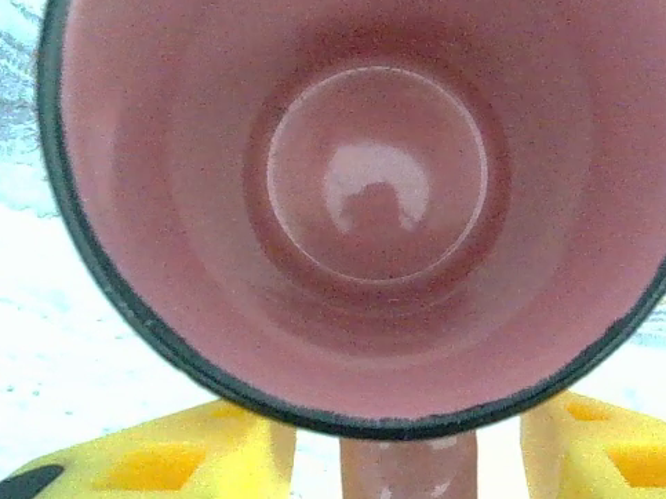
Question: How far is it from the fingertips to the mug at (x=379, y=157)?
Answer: 97 millimetres in a straight line.

